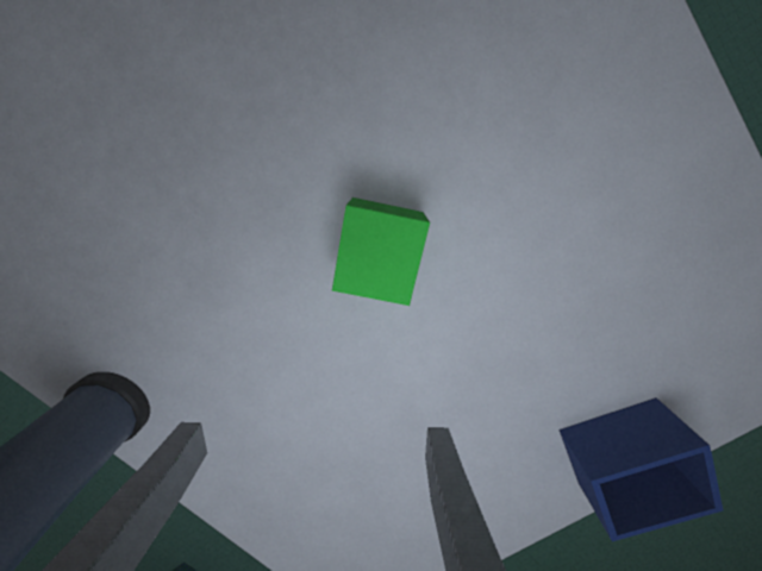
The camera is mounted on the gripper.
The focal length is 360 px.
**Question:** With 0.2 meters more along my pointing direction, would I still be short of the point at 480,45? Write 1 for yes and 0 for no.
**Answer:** 1

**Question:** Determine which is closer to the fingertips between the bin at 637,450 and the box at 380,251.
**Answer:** the box

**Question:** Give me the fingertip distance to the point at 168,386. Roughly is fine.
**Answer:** 0.37 meters

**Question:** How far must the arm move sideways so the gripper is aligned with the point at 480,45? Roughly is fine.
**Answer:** right: 0.11 meters

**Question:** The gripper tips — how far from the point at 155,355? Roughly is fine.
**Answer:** 0.36 meters

